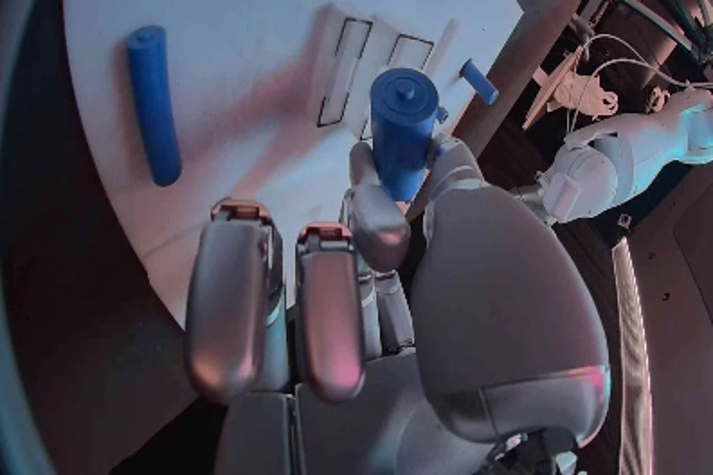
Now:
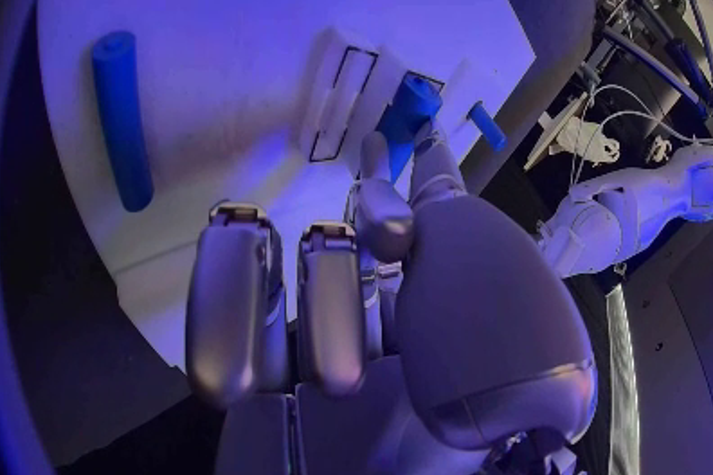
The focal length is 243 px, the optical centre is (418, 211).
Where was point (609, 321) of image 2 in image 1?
[616, 276]
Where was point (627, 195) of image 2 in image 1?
[622, 139]
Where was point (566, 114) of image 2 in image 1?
[562, 69]
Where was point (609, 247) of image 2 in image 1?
[605, 190]
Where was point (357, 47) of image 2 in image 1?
[354, 18]
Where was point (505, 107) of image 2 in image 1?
[496, 63]
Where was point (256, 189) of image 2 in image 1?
[270, 157]
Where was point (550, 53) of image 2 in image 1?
[537, 7]
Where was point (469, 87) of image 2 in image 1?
[459, 46]
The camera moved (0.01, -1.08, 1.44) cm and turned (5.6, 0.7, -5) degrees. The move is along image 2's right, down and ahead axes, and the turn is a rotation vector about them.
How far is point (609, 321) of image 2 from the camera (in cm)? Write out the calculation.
Same point in image 1: (616, 276)
Lens distortion: too large to triangulate
Estimated depth ≈ 189.3 cm
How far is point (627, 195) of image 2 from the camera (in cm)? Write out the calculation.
Same point in image 1: (622, 139)
Lens distortion: too large to triangulate
Estimated depth ≈ 28.6 cm
